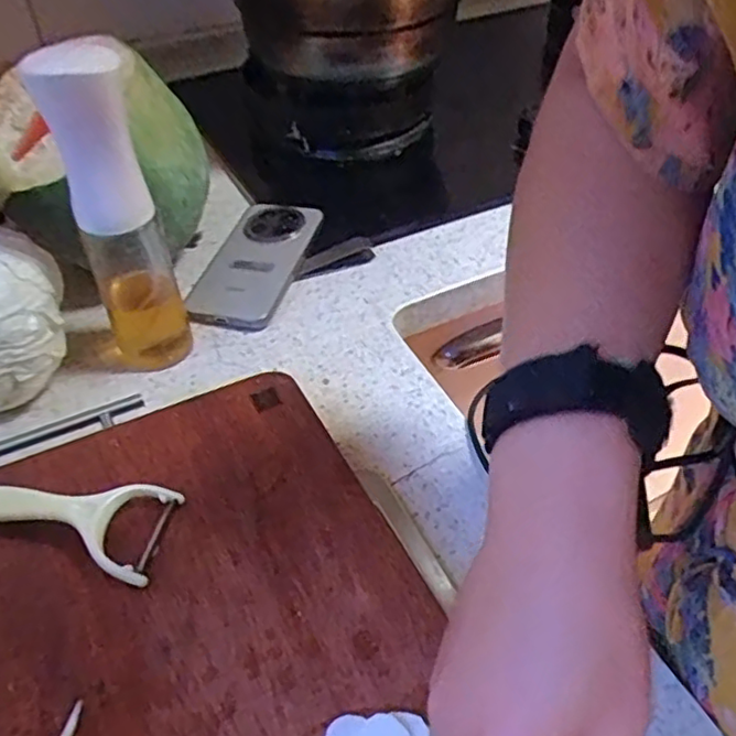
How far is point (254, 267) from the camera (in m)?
0.62
